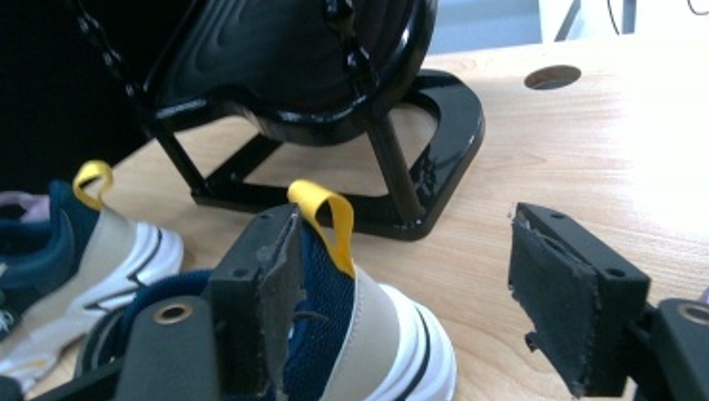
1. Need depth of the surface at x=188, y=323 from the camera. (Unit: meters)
around 0.065 m
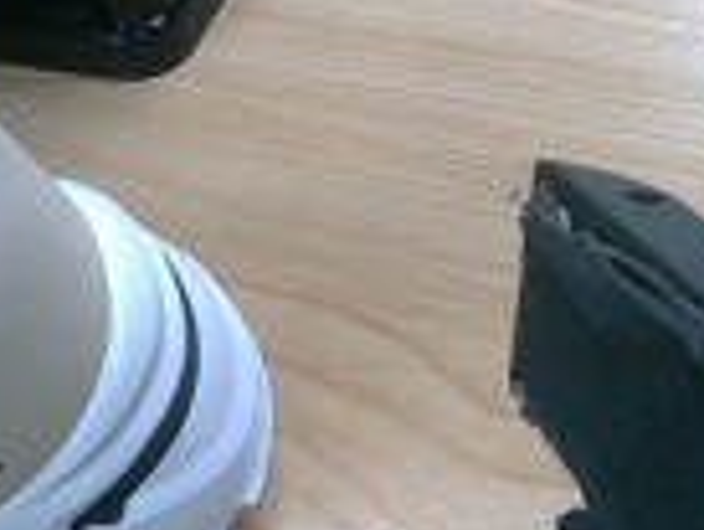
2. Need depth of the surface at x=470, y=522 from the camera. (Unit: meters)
around 0.179 m
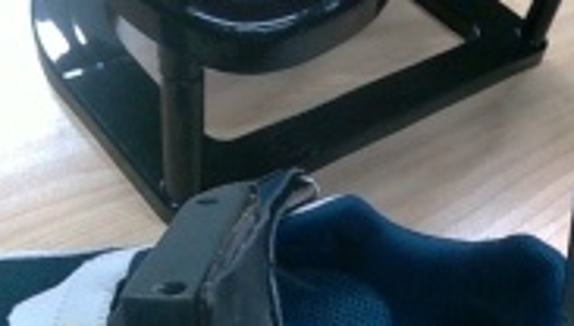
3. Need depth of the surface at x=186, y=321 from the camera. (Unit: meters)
around 0.076 m
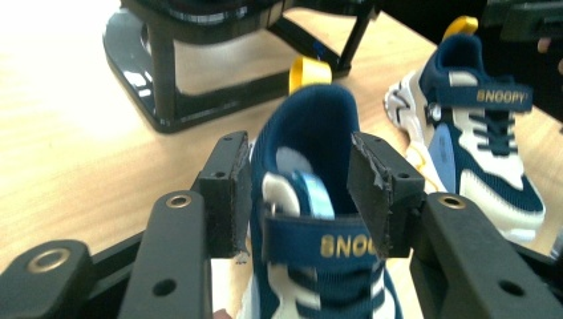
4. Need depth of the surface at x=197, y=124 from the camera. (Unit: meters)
around 0.262 m
